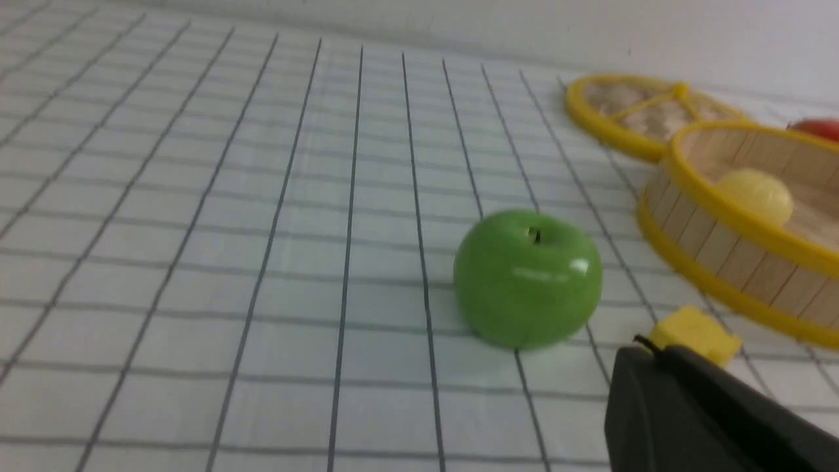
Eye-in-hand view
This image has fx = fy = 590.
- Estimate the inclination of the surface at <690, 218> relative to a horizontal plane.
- 86°.
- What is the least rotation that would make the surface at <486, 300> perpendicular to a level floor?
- 1°.
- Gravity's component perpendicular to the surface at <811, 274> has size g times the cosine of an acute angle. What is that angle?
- 85°.
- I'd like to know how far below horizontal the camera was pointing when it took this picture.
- 35°.
